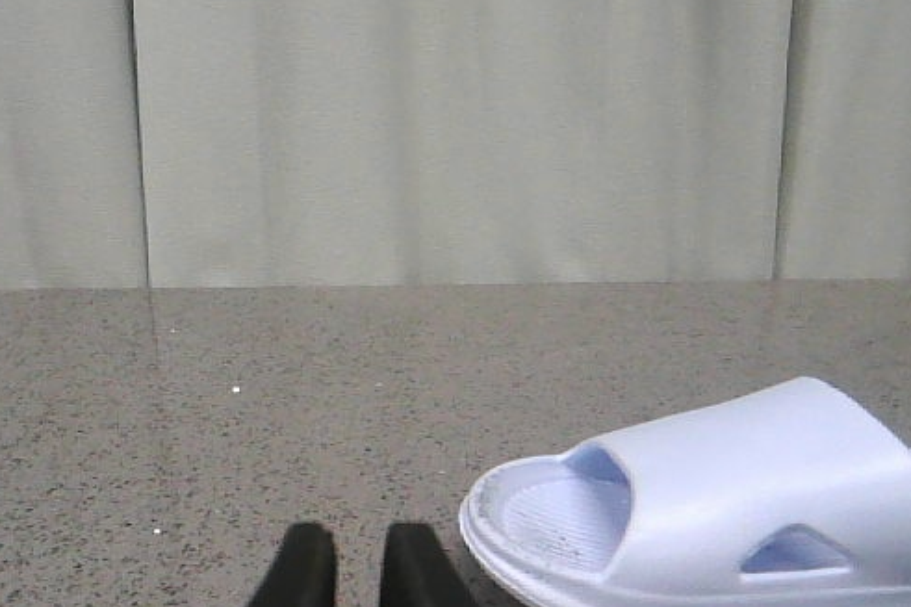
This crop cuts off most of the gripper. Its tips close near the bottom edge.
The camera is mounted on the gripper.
[request] The slipper seen at (757, 528) within 0.42 meters of the fingers' ends?
[reply] Yes.
